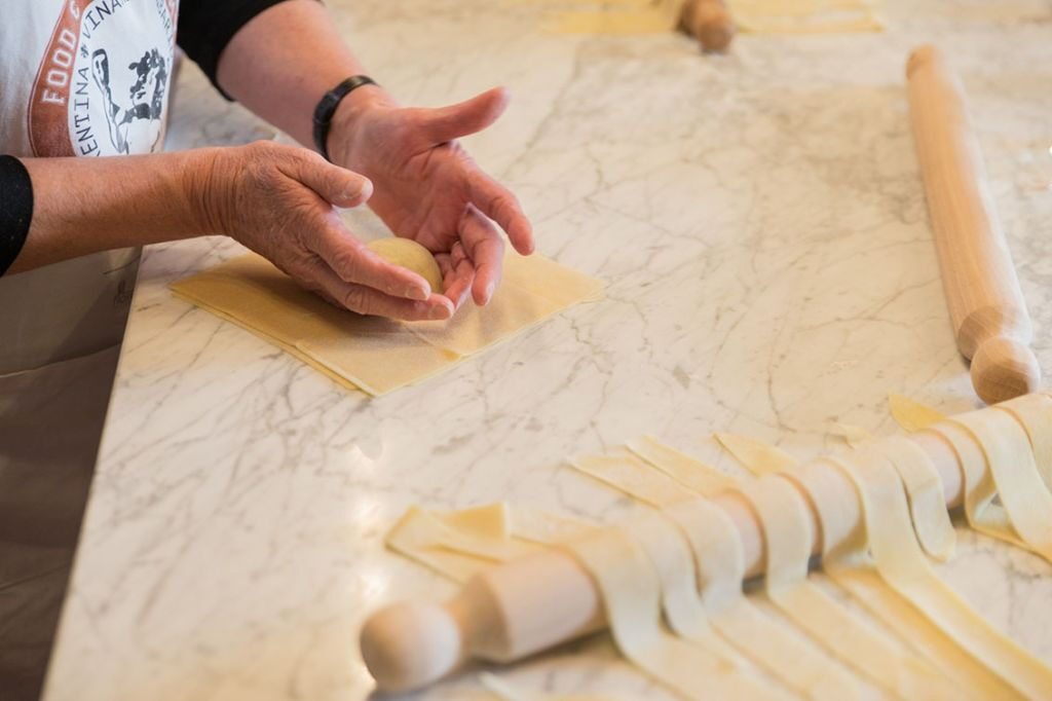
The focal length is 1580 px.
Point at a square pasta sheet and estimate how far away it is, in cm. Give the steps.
Pixel: (376, 336)
Opposite edges: (177, 295), (600, 298)
Size in the image = √((600 − 177)² + (298 − 295)²) = 423 px
Physical size ≈ 27.0 cm
Distance from the camera = focal length × physical size ÷ size in the image = 1580 × 27.0 ÷ 423 = 100.9 cm
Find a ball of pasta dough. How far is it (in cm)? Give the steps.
Pixel: (409, 258)
Opposite edges: (377, 238), (444, 288)
Size in the image = √((444 − 377)² + (288 − 238)²) = 84 px
Physical size ≈ 5.4 cm
Distance from the camera = focal length × physical size ÷ size in the image = 1580 × 5.4 ÷ 84 = 101.6 cm
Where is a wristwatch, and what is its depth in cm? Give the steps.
Pixel: (331, 110)
Opposite edges: (314, 145), (353, 76)
Size in the image = √((353 − 314)² + (145 − 76)²) = 79 px
Physical size ≈ 5.8 cm
Distance from the camera = focal length × physical size ÷ size in the image = 1580 × 5.8 ÷ 79 = 116.0 cm
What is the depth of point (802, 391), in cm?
96.8
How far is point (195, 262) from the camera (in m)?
1.076
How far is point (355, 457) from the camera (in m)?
0.901
